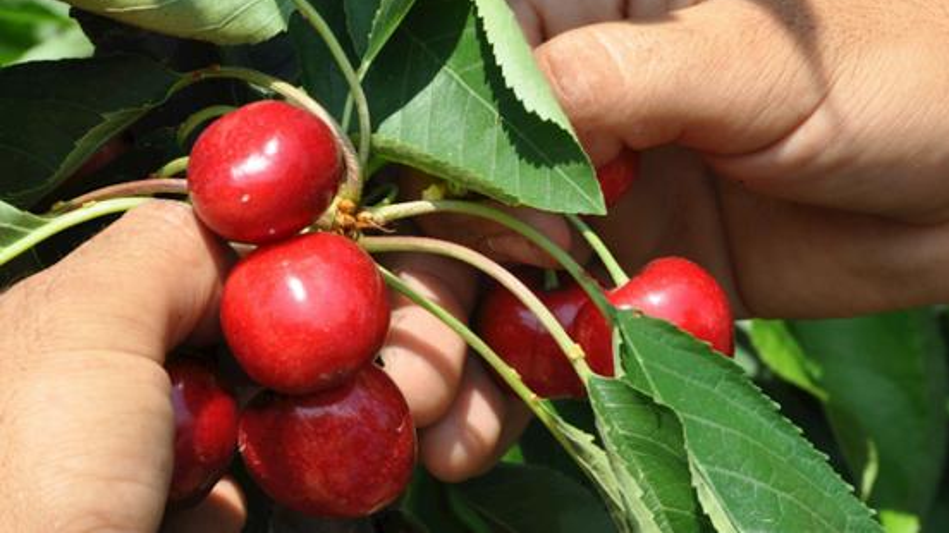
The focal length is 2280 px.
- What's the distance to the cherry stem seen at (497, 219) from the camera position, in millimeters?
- I'd say 357 mm.
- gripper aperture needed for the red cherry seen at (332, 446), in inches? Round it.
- Somewhere near 1 in.
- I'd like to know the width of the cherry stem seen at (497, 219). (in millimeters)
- Just about 2 mm.
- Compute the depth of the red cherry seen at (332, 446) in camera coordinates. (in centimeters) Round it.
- 33 cm from the camera.
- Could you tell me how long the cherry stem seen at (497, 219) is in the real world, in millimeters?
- close to 40 mm
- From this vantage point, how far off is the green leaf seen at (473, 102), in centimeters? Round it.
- Somewhere near 35 cm.
